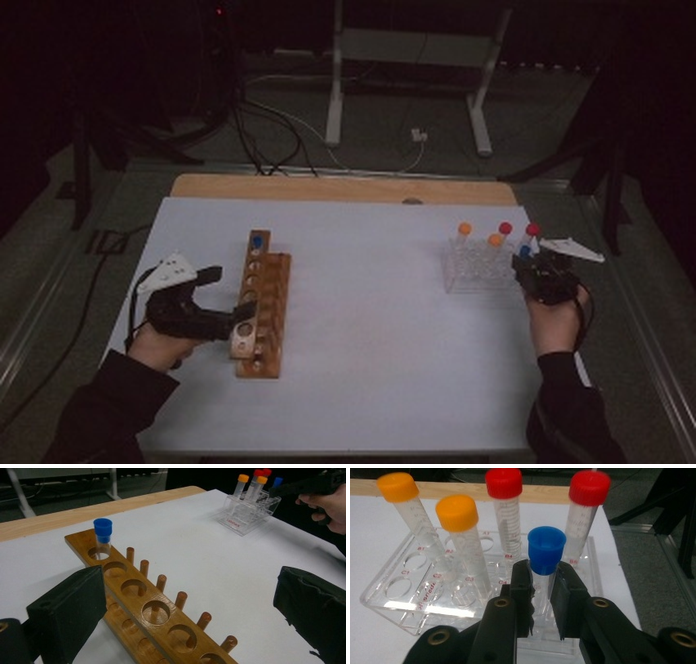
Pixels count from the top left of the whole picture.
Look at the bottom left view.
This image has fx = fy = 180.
> What's the range from the camera to the wooden rack seen at 155,611, in cm?
22.7 centimeters
> What's the range from the camera to point 37,532, in cm?
34.9 centimeters
> What's the range from the camera to point 175,565, in cm?
32.0 centimeters
